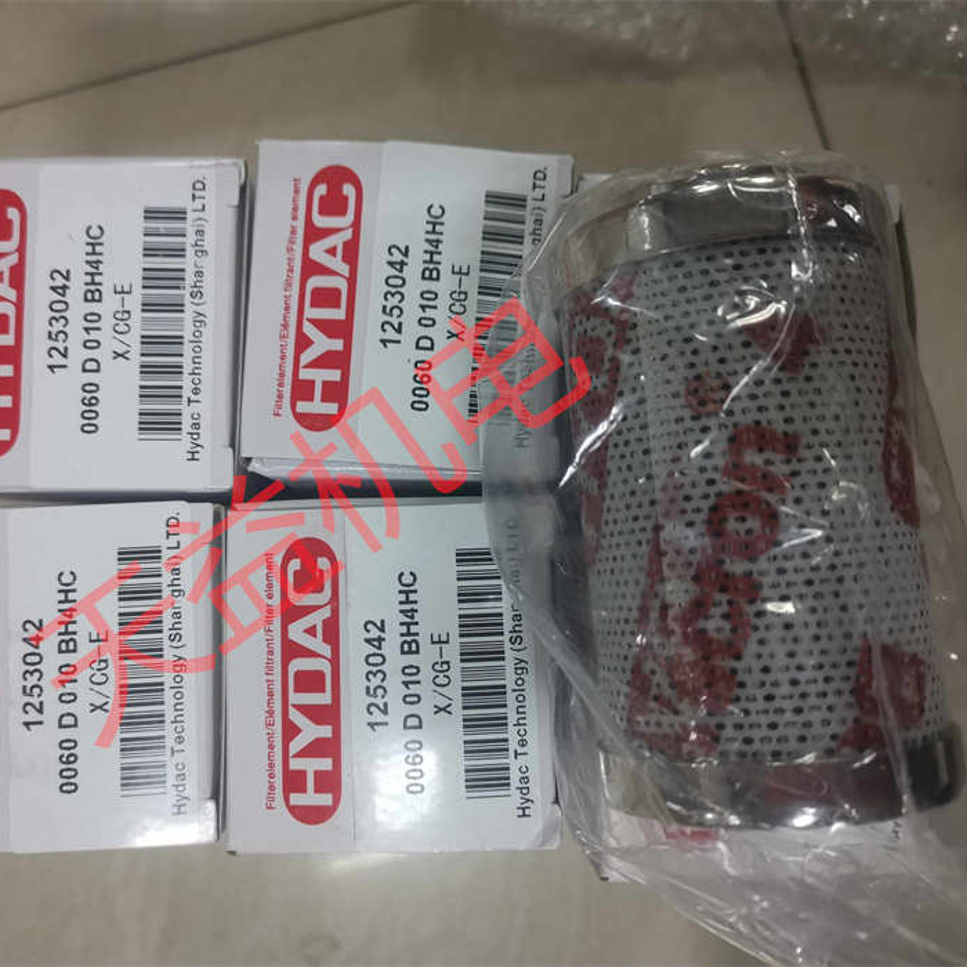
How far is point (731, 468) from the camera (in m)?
0.126
